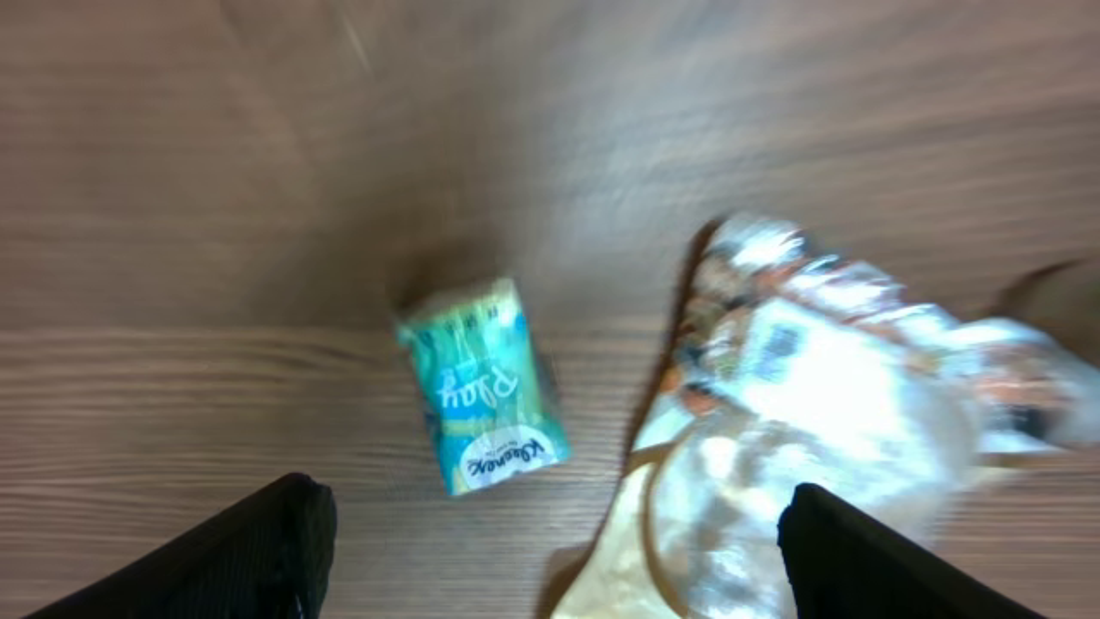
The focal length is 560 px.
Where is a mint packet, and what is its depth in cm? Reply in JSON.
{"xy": [464, 336], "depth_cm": 19.7}
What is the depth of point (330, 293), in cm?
22.5
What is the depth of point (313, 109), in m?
0.210
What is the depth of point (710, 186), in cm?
22.1
